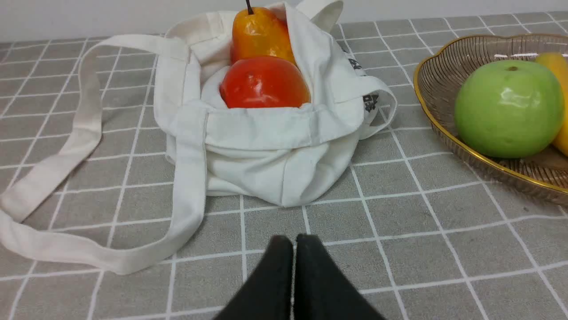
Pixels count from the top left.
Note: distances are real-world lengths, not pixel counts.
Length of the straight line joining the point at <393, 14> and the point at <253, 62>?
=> 30.9 centimeters
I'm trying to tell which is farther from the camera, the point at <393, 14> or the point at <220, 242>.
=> The point at <393, 14>
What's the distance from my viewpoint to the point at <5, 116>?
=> 40.2 centimeters
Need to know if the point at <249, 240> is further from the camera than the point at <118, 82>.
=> No
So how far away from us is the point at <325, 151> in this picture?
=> 29.9 centimeters
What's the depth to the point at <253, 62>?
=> 31.6 centimeters
